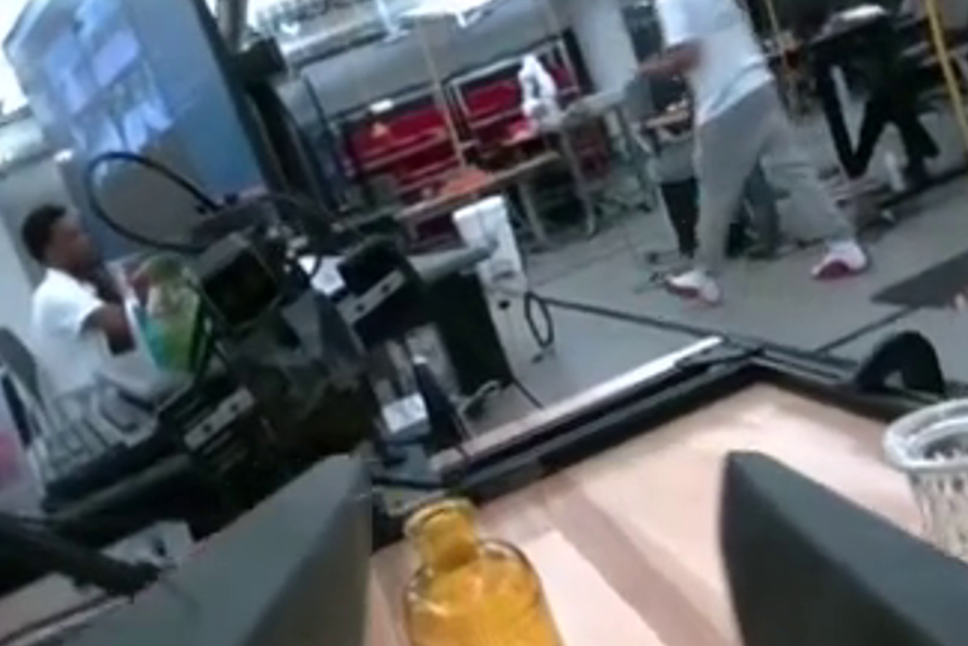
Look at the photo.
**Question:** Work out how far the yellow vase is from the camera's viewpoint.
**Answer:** 41.3 cm.

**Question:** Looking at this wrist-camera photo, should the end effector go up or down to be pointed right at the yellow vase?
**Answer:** Down.

